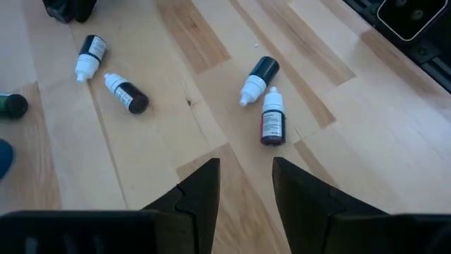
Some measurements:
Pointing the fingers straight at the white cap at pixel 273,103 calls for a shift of 2.5 cm right and 1.4 cm up.
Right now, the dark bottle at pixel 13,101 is 21.6 cm from the gripper tips.
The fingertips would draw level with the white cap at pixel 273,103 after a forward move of 7.7 cm.
